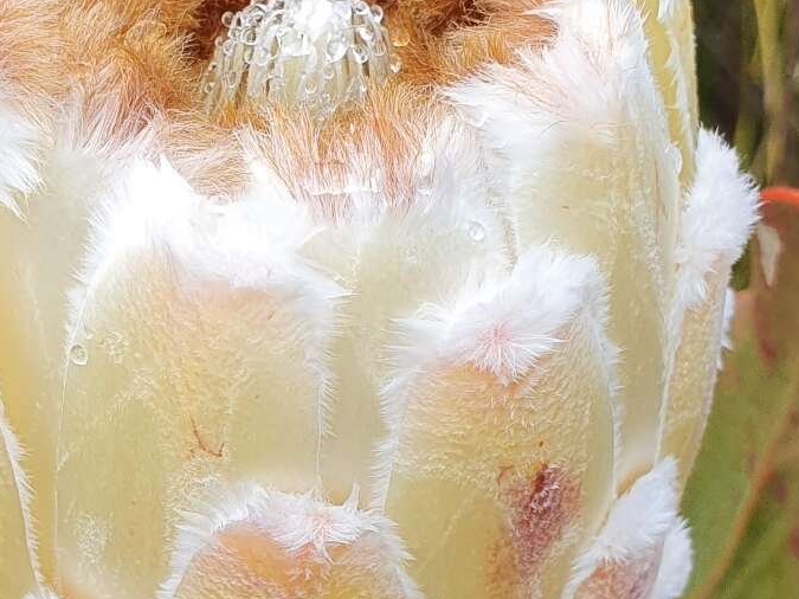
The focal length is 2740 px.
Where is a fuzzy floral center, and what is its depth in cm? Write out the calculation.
Position in the image: (300, 50)
Edges: (205, 79), (384, 26)
Size in pixels = √((384 − 205)² + (79 − 26)²) = 187 px
Physical size ≈ 1.7 cm
Distance = focal length × physical size ÷ size in pixels = 2740 × 1.7 ÷ 187 = 24.9 cm
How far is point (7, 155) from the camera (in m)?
0.227
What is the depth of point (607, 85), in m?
0.229
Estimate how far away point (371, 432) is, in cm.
22.8
